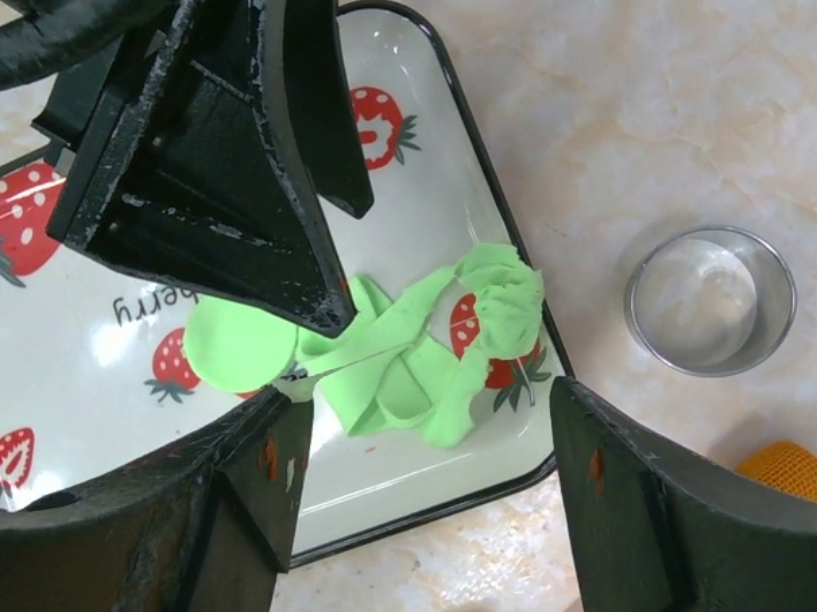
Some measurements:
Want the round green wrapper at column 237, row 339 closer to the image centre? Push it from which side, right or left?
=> left
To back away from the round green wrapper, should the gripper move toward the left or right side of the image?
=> right
